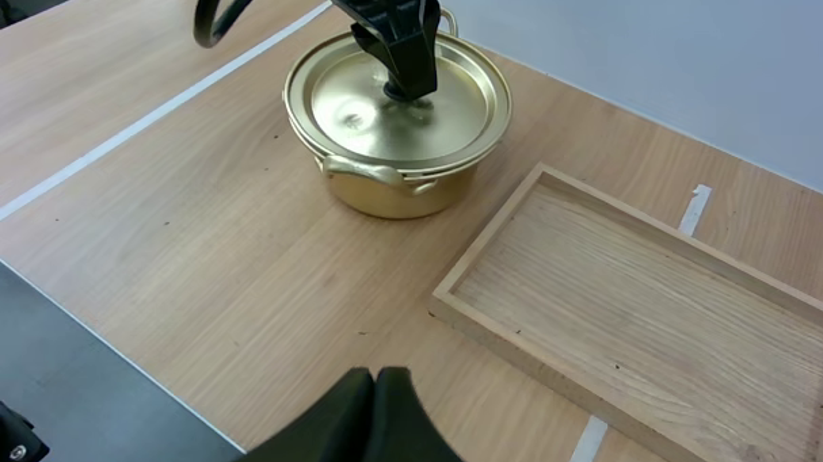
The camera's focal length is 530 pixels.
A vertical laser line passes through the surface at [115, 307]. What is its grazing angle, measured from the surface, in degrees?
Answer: 90 degrees
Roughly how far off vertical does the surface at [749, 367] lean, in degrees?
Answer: 89 degrees
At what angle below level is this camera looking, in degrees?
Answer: 52 degrees
